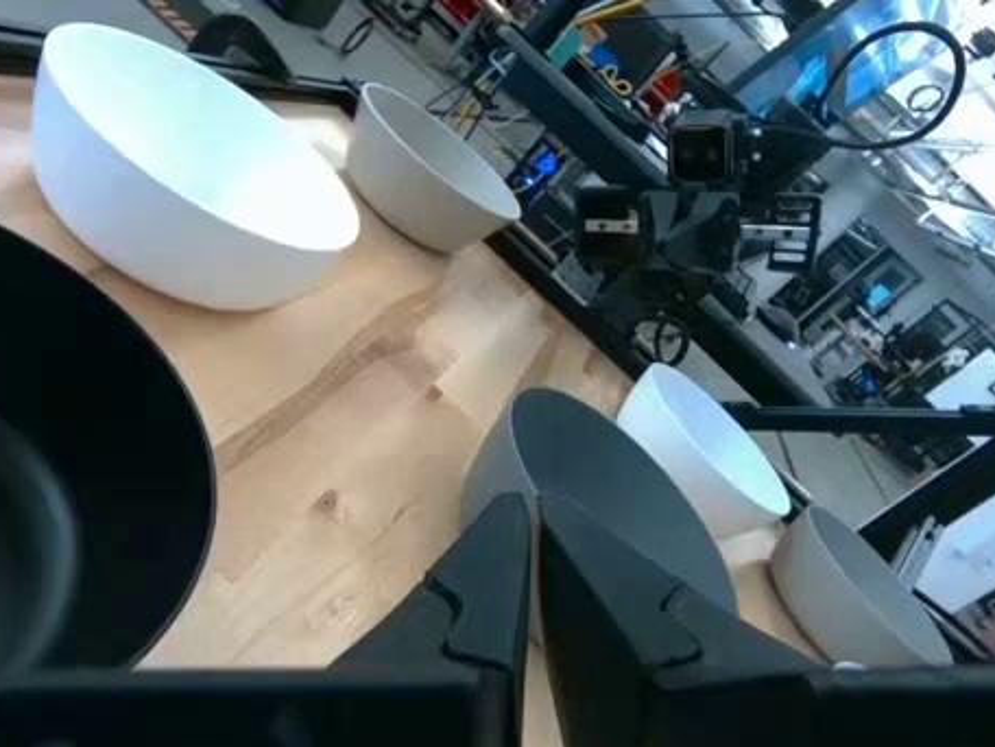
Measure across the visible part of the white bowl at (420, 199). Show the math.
True size ≈ 13.1 cm
Edge pixels: (355, 111), (480, 236)
Size in pixels = √((480 − 355)² + (236 − 111)²) = 177 px
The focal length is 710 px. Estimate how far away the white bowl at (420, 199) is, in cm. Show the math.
Distance from the camera = focal length × true size ÷ size in pixels = 710 × 13.1 ÷ 177 = 52.5 cm
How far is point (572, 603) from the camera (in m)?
0.08
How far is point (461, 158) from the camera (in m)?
0.64
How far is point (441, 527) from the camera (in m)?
0.33
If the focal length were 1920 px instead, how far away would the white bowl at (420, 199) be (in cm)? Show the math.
Distance from the camera = focal length × true size ÷ size in pixels = 1920 × 13.1 ÷ 177 = 142.1 cm
